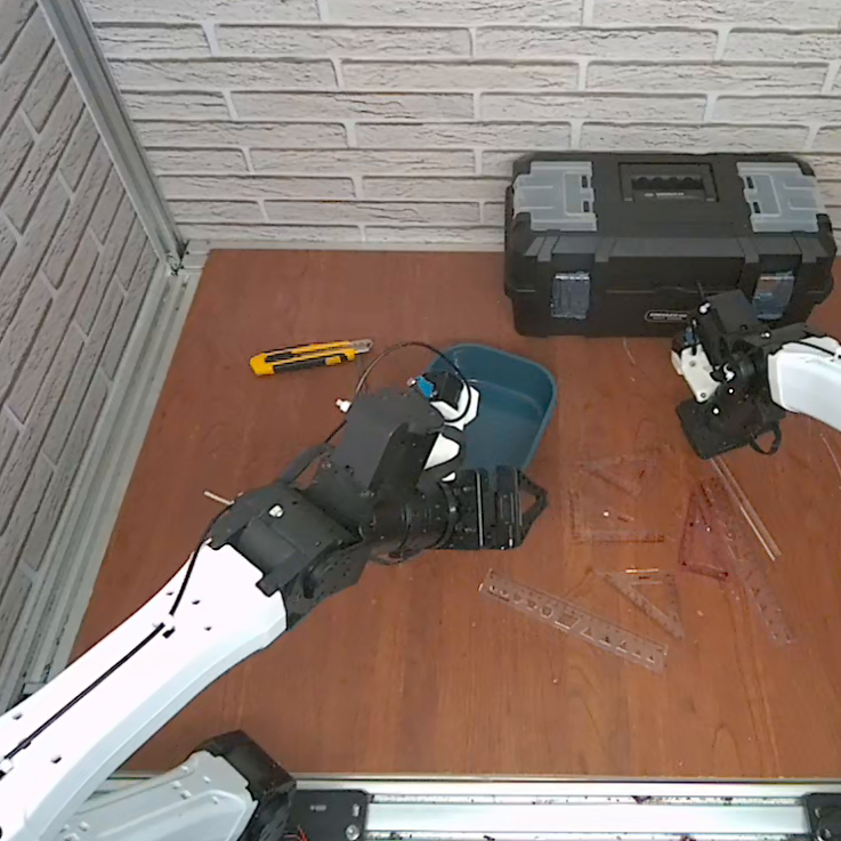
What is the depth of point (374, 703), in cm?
83.2
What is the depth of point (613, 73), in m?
1.047
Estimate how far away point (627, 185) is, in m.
1.062
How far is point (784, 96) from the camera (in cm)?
107.0
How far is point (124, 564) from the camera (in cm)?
92.7
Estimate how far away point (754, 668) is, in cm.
85.4
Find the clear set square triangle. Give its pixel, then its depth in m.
(591, 520), 0.954 m
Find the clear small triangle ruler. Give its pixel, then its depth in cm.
(654, 595), 90.3 cm
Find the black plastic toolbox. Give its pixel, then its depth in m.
(714, 244), 0.999 m
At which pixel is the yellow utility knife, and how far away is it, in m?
(300, 355), 1.097 m
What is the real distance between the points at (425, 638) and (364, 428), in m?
0.402
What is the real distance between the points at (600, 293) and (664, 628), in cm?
39.7
